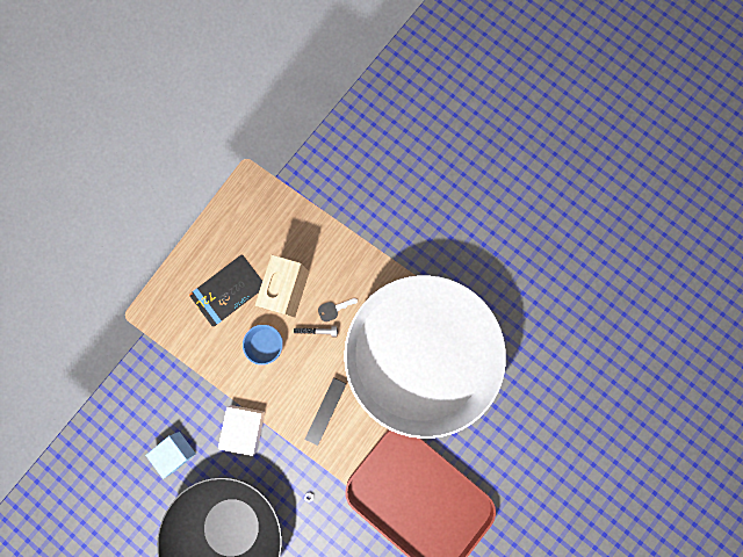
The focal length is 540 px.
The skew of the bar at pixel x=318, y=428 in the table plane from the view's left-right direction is 65 degrees.
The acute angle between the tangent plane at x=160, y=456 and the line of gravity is 90 degrees.
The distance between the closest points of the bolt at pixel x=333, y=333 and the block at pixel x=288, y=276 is 0.013 m.
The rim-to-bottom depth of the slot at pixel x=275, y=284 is 0.006 m.
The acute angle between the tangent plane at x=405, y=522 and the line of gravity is 90 degrees.
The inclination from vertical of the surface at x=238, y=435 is 90 degrees.
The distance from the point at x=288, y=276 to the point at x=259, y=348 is 0.121 m.
